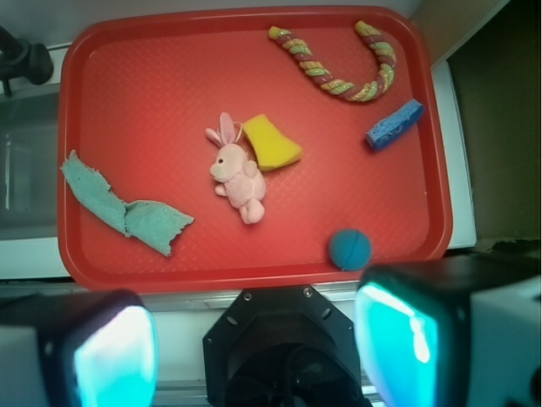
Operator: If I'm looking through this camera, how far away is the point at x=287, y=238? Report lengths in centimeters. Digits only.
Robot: 29
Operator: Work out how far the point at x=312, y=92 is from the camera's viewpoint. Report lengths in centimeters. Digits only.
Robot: 30
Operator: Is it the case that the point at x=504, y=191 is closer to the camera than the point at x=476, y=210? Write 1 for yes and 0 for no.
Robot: 1
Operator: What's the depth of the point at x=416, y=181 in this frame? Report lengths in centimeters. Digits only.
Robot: 30
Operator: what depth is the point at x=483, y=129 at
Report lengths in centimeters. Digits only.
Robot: 28
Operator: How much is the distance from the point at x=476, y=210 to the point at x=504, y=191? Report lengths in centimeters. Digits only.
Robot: 4
